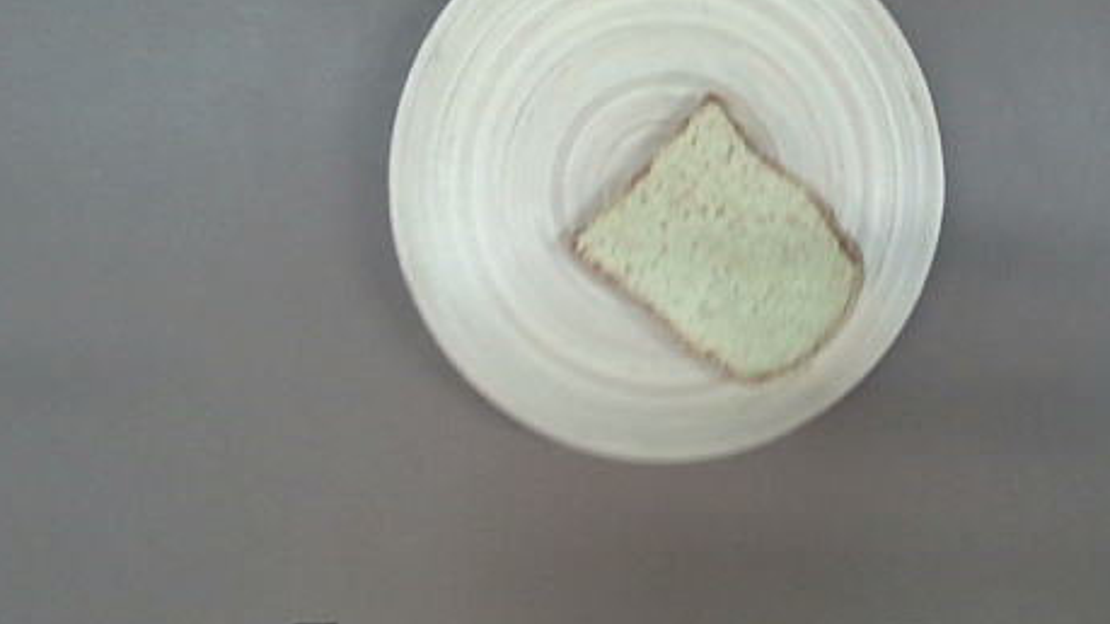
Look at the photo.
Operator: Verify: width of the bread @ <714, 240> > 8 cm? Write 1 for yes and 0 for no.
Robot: 1
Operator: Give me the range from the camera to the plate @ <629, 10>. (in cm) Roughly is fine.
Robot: 50 cm
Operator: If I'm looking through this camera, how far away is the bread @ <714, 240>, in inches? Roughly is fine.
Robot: 21 in
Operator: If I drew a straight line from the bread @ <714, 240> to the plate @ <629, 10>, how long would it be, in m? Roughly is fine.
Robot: 0.13 m
